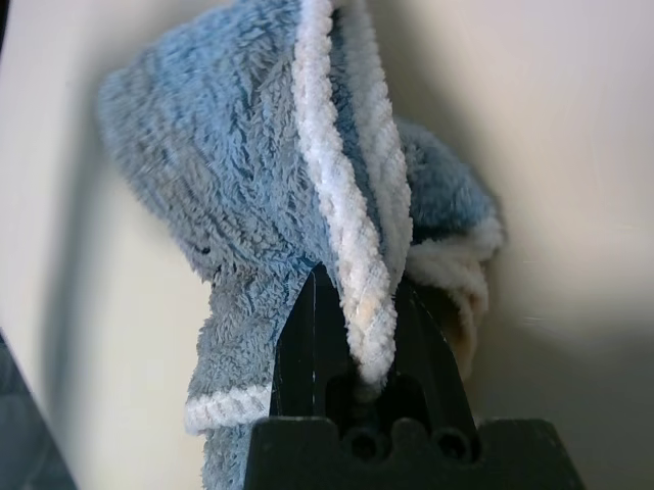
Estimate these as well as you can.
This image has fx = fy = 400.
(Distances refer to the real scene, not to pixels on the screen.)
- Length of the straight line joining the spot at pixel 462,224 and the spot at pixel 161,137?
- Best guess: 9.8 centimetres.
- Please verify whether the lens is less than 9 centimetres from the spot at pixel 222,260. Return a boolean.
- False
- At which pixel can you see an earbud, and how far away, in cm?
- I can't find the earbud in this picture.
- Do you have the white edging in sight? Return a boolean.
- True
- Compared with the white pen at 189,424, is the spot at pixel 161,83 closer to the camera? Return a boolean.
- No white pen in view, so I can't say.
